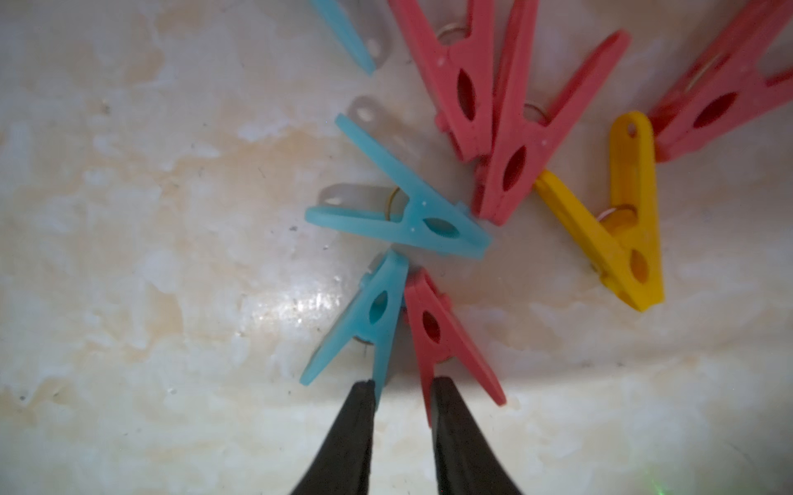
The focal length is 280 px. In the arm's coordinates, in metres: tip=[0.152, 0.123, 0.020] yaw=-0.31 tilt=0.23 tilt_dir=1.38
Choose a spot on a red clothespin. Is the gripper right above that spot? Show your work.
Red clothespin: pixel (722, 93)
Spot straight below the gripper: (411, 376)
Offset right in the image ≈ 0.080 m
Offset up in the image ≈ 0.092 m
Image right, in the arm's axes = (cos(yaw), sin(yaw)) = (cos(-0.31), sin(-0.31)) = (0.952, -0.305)
Image up, in the arm's axes = (-sin(yaw), cos(yaw)) = (0.305, 0.952)
Move = offset right * image right + offset up * image up = 0.080 * (0.952, -0.305) + 0.092 * (0.305, 0.952) = (0.104, 0.063) m
New position = tip + move = (0.152, 0.123) + (0.104, 0.063) = (0.256, 0.186) m
Length of the move = sqrt(0.104^2 + 0.063^2) = 0.122 m
Lined up (within 0.02 m)? 0.122 >= 0.02, so no
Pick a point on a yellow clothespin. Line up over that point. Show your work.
Yellow clothespin: pixel (618, 238)
Spot straight below the gripper: (411, 376)
Offset right in the image ≈ 0.060 m
Offset up in the image ≈ 0.055 m
Image right, in the arm's axes = (cos(yaw), sin(yaw)) = (cos(-0.31), sin(-0.31)) = (0.952, -0.305)
Image up, in the arm's axes = (-sin(yaw), cos(yaw)) = (0.305, 0.952)
Move = offset right * image right + offset up * image up = 0.060 * (0.952, -0.305) + 0.055 * (0.305, 0.952) = (0.074, 0.034) m
New position = tip + move = (0.152, 0.123) + (0.074, 0.034) = (0.226, 0.157) m
Length of the move = sqrt(0.074^2 + 0.034^2) = 0.081 m
Lined up before moving (within 0.02 m)? 0.081 >= 0.02, so no
